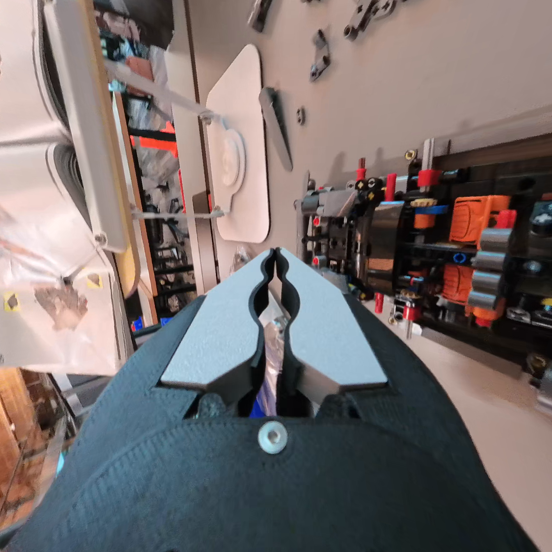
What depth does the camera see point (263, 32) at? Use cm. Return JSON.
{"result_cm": 24.6}
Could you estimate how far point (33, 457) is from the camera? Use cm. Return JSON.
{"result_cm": 499.0}
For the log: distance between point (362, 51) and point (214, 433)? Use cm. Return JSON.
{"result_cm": 24.0}
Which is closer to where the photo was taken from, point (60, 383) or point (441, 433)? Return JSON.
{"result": "point (441, 433)"}
